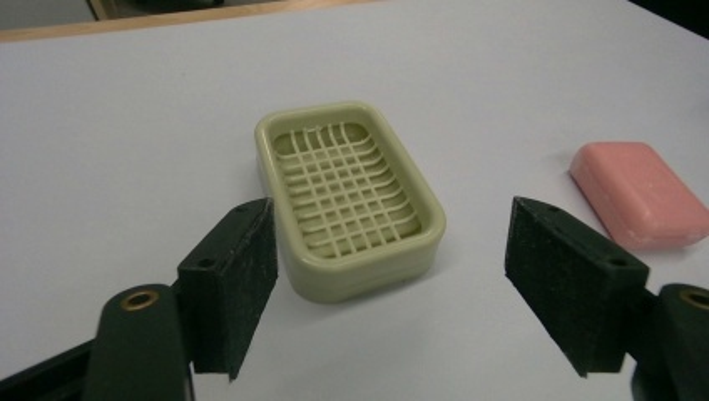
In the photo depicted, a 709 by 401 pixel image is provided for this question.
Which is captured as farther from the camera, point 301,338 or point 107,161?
point 107,161

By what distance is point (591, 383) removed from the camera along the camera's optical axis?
175 millimetres

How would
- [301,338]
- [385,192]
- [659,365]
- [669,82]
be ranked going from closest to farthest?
1. [659,365]
2. [301,338]
3. [385,192]
4. [669,82]

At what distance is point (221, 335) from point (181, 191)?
0.595 feet

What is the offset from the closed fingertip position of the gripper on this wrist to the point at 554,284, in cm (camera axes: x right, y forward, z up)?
(3.6, -3.1, -1.2)

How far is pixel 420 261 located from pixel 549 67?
29.5 centimetres

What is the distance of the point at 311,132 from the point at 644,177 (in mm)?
219

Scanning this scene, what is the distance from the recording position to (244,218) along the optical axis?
8.8 centimetres

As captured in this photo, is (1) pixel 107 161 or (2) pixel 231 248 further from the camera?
(1) pixel 107 161

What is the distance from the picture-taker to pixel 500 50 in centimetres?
38.2

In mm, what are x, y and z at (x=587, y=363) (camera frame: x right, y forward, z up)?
(47, 73, -33)

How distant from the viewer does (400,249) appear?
0.179 m

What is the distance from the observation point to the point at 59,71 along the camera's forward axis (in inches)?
11.55

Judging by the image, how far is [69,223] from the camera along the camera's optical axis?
206 millimetres

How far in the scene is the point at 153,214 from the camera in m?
0.215

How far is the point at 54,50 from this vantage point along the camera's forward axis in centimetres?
30.9

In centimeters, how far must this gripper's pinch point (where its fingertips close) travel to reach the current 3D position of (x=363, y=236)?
8.6

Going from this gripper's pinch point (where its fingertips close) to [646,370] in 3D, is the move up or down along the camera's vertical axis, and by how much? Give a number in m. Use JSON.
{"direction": "down", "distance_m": 0.023}

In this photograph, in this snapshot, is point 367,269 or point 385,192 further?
point 385,192

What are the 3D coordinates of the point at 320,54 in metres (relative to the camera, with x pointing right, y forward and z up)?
(-0.033, 0.345, 0.140)

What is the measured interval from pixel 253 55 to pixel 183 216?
18.4cm

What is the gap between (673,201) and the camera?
22.2 cm

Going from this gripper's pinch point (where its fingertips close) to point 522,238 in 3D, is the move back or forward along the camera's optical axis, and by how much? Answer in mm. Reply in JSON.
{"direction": "back", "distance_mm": 19}

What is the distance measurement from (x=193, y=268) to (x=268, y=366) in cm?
12.0

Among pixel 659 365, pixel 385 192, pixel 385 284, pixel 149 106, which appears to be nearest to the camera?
pixel 659 365

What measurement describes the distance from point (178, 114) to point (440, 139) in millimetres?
201

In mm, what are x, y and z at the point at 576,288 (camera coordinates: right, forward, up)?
(46, 75, -18)
